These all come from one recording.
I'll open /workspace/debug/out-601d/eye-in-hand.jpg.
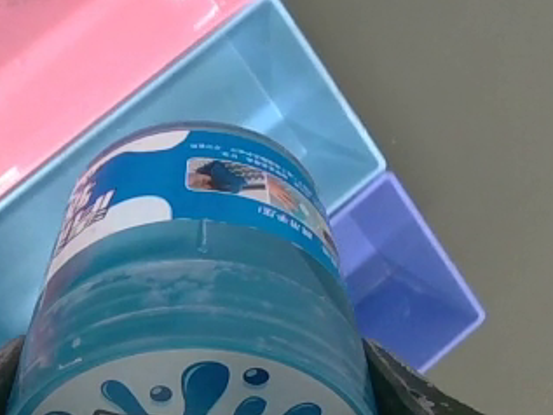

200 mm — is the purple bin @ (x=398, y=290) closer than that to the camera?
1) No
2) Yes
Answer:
1) No
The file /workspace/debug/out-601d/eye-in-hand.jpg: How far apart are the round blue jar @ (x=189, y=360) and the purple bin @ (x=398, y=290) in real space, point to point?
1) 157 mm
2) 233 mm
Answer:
2) 233 mm
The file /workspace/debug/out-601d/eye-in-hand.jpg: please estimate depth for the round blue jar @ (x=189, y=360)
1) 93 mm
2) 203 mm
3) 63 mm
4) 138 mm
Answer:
1) 93 mm
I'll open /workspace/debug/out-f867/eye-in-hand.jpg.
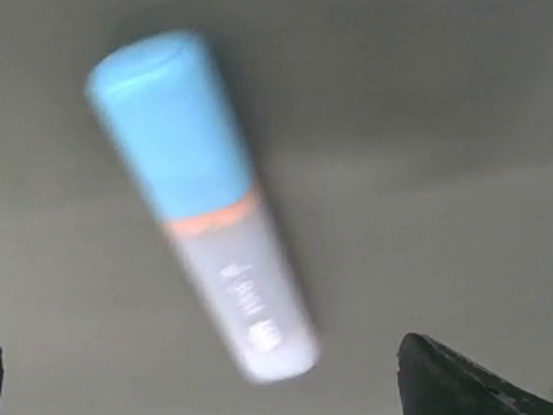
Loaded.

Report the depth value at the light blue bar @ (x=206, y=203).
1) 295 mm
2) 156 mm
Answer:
2) 156 mm
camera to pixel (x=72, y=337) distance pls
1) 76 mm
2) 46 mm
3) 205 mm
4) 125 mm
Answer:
3) 205 mm
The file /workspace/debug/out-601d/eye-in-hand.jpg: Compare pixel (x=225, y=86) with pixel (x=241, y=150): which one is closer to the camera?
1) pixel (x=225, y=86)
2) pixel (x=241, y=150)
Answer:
2) pixel (x=241, y=150)
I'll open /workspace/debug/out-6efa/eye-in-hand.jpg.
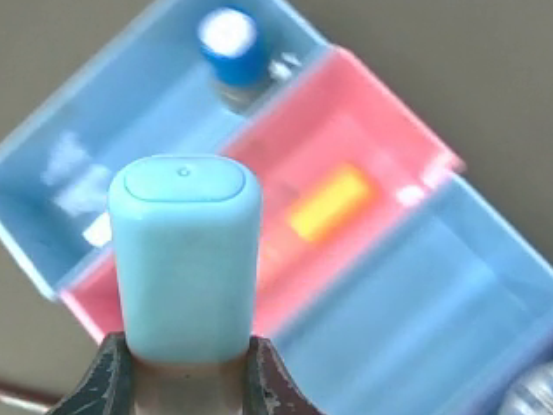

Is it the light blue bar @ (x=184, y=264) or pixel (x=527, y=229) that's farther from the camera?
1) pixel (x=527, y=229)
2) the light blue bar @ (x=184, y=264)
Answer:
1) pixel (x=527, y=229)
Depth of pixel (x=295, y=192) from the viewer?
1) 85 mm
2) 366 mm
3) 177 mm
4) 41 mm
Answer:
2) 366 mm
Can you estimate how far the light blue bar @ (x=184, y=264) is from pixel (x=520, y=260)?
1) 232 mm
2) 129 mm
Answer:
1) 232 mm
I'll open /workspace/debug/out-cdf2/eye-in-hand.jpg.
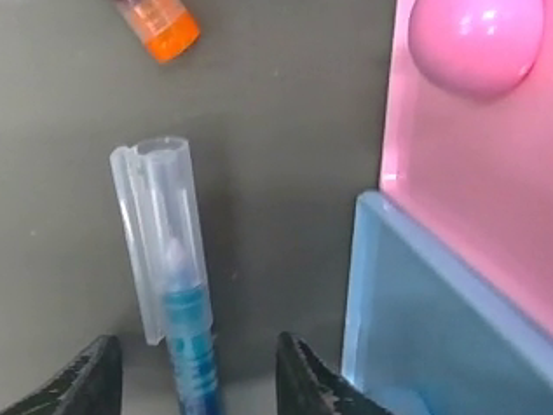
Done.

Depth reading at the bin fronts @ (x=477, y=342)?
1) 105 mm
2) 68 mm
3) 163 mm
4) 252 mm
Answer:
1) 105 mm
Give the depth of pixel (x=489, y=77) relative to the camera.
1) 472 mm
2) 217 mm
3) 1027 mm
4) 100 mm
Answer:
4) 100 mm
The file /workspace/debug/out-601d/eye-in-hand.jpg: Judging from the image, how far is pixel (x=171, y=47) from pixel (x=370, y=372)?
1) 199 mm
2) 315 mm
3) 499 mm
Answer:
1) 199 mm
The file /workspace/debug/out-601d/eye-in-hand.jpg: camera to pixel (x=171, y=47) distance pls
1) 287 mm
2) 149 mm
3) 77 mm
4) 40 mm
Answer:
1) 287 mm
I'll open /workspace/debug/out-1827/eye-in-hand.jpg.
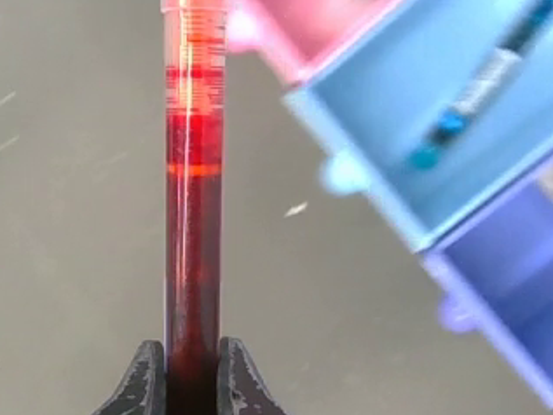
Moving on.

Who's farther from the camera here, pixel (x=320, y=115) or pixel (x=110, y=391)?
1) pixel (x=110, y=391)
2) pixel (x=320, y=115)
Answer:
1) pixel (x=110, y=391)
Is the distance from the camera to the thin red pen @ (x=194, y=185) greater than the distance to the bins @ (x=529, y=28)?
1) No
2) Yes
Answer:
1) No
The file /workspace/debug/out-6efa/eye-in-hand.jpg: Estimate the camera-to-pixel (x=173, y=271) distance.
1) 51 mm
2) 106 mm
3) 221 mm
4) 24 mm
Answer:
2) 106 mm
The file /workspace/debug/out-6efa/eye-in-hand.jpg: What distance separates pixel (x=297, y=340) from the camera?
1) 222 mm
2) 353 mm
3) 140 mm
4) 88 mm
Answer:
2) 353 mm
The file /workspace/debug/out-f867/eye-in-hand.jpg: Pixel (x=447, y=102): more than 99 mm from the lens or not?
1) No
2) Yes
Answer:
2) Yes
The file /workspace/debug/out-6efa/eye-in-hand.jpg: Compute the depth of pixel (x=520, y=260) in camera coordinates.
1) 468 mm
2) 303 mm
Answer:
2) 303 mm
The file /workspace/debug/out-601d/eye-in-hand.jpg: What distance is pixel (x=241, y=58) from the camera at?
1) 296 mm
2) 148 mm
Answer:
1) 296 mm
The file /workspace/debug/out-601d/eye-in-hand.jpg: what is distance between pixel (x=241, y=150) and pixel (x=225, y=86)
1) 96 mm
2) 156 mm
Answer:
2) 156 mm
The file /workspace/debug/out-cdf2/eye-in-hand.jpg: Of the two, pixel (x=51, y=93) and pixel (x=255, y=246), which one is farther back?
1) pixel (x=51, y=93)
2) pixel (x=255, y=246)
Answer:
2) pixel (x=255, y=246)
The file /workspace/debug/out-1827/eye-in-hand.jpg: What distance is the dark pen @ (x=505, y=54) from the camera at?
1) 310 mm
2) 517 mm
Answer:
1) 310 mm
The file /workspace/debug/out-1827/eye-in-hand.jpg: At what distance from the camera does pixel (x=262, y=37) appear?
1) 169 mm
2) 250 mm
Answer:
2) 250 mm
